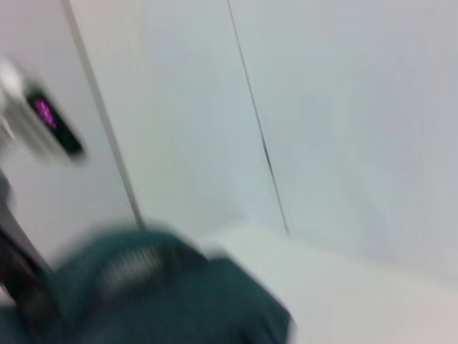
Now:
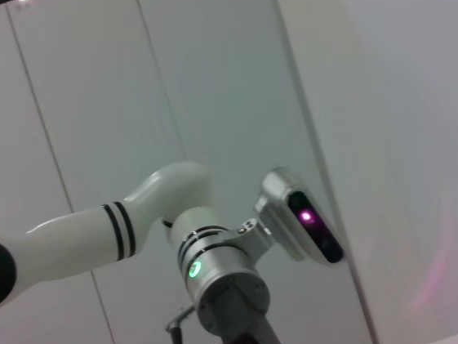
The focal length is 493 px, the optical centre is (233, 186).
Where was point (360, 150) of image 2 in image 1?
[139, 99]
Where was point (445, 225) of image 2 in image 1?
[208, 164]
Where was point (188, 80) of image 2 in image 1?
out of view
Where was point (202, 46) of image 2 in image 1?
out of view
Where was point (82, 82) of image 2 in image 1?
out of view
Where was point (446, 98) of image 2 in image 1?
[204, 50]
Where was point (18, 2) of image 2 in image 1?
out of view
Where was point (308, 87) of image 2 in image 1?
[88, 34]
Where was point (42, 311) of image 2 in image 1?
out of view
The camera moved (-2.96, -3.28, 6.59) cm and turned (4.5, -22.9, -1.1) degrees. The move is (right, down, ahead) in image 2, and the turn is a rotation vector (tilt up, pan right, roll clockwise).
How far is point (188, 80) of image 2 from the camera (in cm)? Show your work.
Match in image 1: out of view, so can't triangulate
Depth by eye ~ 144.2 cm
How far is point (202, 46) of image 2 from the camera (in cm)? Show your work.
Match in image 1: out of view, so can't triangulate
Depth by eye ~ 143.1 cm
